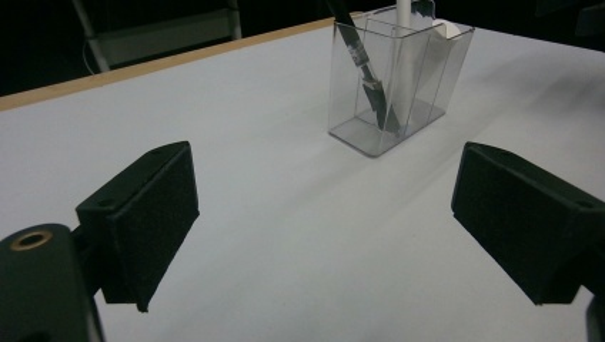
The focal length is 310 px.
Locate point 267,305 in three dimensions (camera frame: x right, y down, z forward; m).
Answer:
(-0.018, 0.074, 0.168)

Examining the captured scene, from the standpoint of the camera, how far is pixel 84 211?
2.45 inches

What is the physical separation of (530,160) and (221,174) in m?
0.265

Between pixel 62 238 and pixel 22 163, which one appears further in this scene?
pixel 22 163

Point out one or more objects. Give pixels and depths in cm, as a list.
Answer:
- holder [400, 79]: 22.7 cm

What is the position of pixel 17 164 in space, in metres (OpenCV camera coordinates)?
(-0.243, -0.005, 0.263)

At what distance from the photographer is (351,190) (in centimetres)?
23.8

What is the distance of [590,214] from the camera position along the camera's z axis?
2.40 inches

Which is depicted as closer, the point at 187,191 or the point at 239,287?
the point at 187,191

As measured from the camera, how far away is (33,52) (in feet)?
4.391

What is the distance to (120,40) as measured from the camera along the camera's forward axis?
1457 millimetres

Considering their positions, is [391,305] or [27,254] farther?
[391,305]

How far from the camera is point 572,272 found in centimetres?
6.6

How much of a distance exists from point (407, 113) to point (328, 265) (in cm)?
14.9

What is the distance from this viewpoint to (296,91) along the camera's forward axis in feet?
1.206

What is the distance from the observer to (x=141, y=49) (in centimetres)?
153.7

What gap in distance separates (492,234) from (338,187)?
160mm

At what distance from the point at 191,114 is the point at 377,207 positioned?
0.219 m
